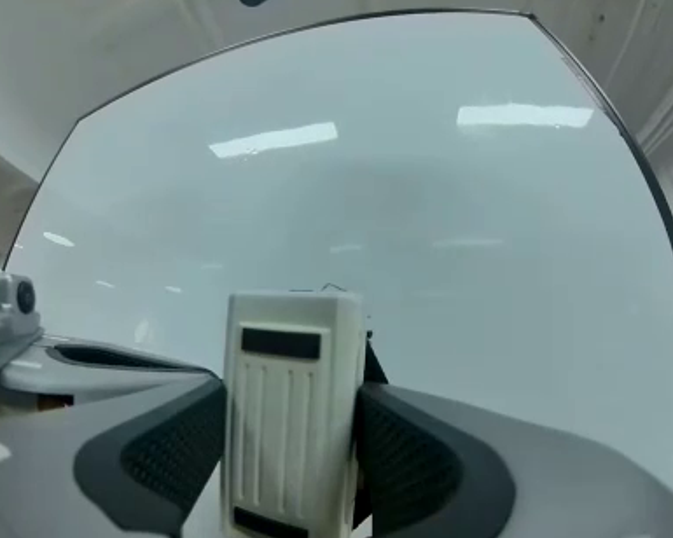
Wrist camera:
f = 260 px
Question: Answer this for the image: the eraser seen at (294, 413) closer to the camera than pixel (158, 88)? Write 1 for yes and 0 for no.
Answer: 1

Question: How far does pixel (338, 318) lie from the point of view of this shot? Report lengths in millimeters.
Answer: About 101 mm.

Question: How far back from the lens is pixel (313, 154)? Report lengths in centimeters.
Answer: 30.8 cm or so.

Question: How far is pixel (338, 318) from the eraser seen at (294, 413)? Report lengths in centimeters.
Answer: Straight line: 4.1 cm.

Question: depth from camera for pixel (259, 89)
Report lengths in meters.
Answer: Depth: 0.366 m.

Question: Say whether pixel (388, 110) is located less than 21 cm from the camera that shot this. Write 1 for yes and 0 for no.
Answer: 0

